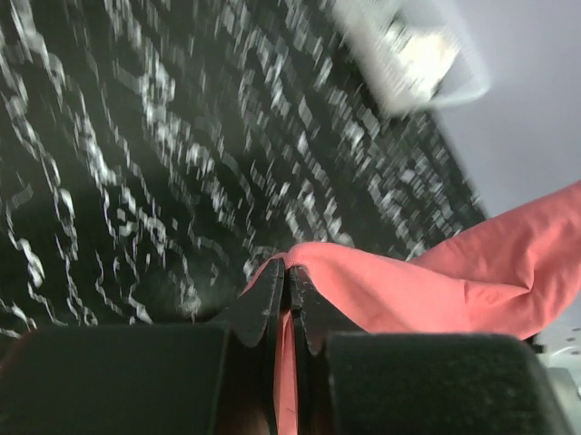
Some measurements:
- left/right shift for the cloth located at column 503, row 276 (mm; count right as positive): +175
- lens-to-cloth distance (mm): 288
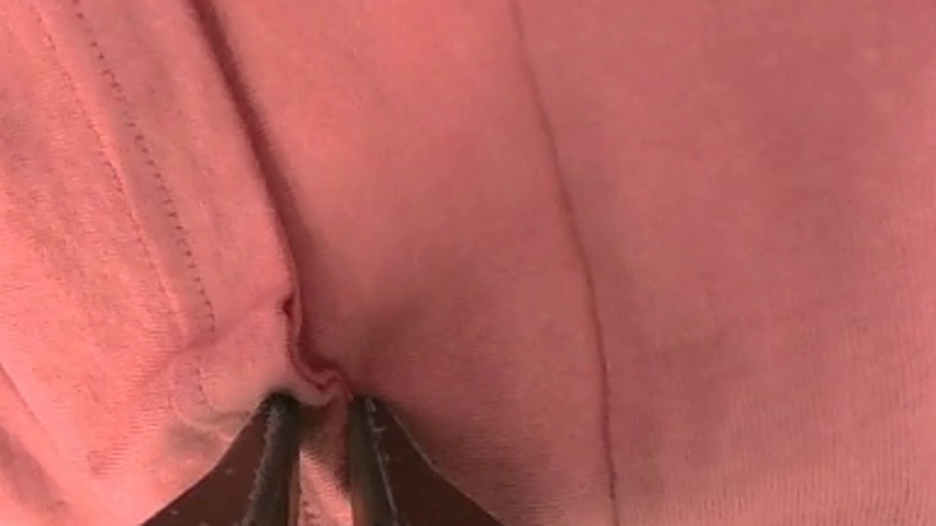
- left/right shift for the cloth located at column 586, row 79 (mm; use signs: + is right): +33
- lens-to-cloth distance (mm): 118
